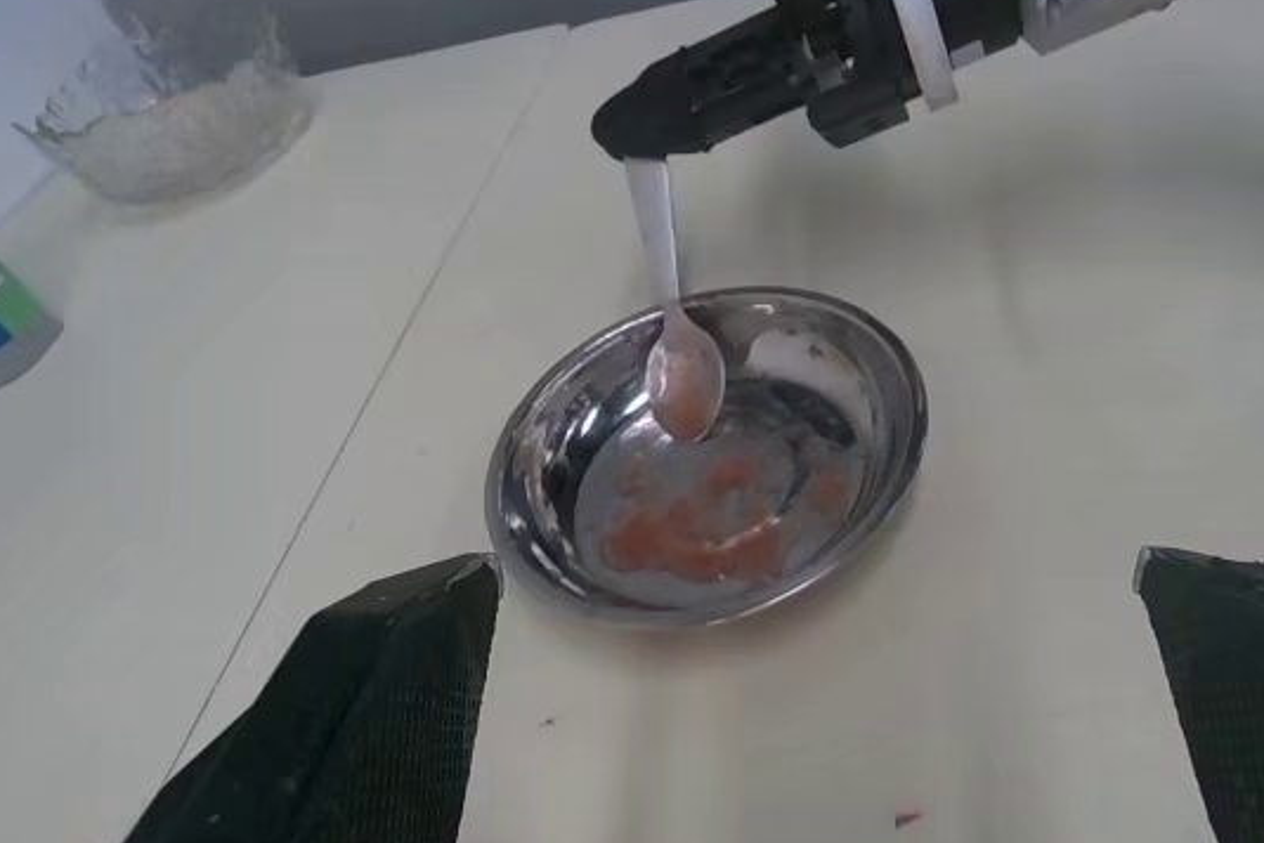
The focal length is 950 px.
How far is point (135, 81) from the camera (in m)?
0.646
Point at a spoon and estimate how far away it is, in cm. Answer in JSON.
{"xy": [683, 369], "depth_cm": 32.4}
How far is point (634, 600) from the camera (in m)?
0.271
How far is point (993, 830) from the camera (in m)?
0.220
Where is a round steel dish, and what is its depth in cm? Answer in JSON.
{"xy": [620, 523], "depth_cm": 30.2}
